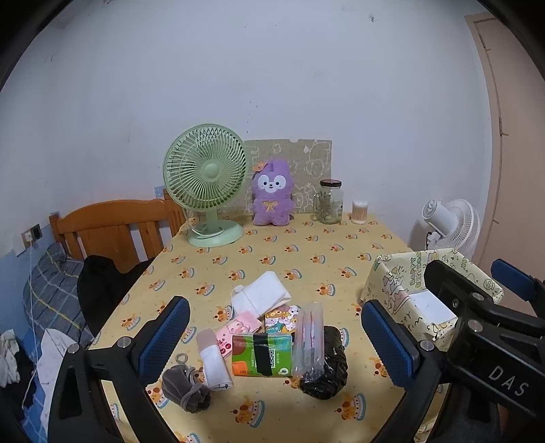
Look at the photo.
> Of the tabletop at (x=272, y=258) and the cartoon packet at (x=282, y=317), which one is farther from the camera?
tabletop
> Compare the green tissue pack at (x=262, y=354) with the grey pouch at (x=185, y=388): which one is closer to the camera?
grey pouch
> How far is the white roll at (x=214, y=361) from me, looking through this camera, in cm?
22.6
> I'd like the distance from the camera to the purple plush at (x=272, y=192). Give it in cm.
65.4
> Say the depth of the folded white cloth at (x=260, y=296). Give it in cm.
31.4
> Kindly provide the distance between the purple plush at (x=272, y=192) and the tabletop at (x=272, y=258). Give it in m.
0.251
